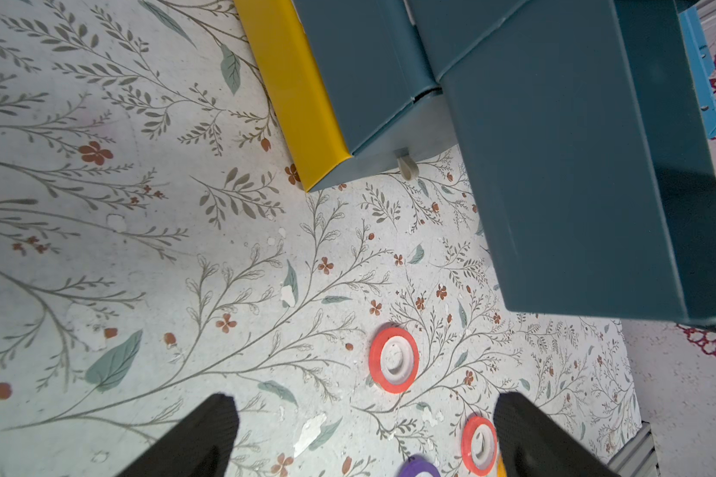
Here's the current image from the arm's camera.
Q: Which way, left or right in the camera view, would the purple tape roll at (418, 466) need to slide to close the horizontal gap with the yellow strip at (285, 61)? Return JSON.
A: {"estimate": "left"}
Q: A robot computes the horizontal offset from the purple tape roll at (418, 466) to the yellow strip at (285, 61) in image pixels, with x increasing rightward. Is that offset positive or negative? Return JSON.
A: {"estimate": "negative"}
